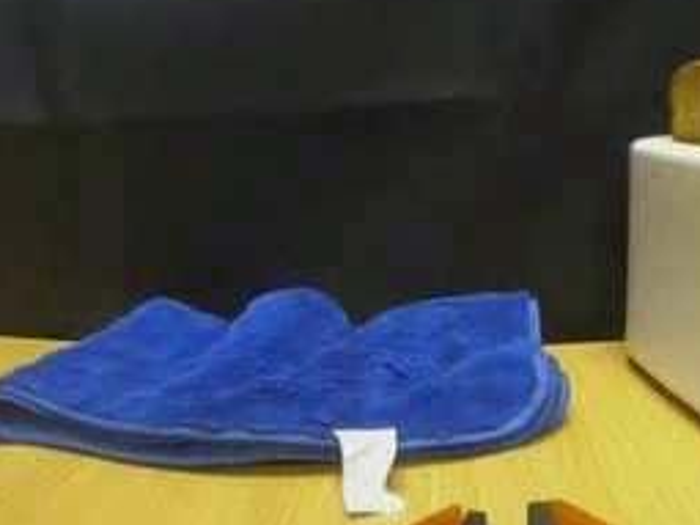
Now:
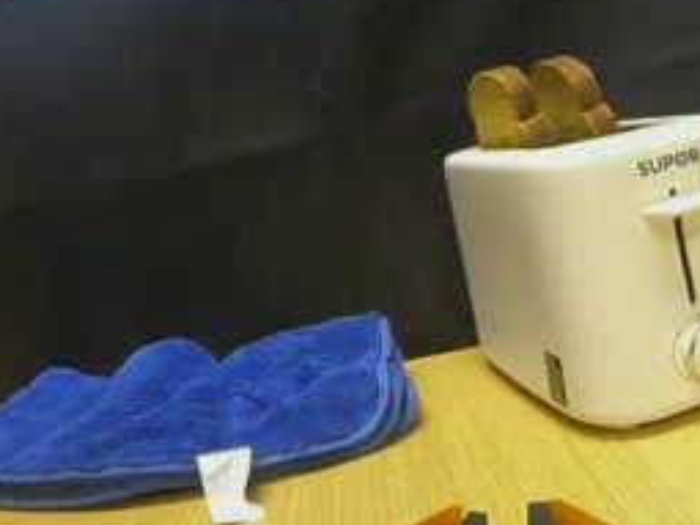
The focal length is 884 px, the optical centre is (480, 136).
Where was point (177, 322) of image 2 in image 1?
[312, 273]
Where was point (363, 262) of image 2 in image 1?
[520, 238]
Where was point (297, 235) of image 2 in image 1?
[450, 196]
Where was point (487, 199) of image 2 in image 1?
[681, 196]
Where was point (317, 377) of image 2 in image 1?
[465, 358]
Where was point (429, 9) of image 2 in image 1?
out of view
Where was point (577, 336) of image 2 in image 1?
out of view
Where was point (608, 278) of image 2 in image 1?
out of view
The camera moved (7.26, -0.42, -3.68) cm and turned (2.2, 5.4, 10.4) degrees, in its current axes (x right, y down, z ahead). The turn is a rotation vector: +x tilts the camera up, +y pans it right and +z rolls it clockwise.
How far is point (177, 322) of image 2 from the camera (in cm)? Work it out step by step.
In image 1: (312, 273)
Lens distortion: too large to triangulate
Depth by eye ≈ 65.7 cm
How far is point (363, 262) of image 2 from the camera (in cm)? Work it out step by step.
In image 1: (520, 238)
Lens distortion: too large to triangulate
Depth by eye ≈ 68.5 cm
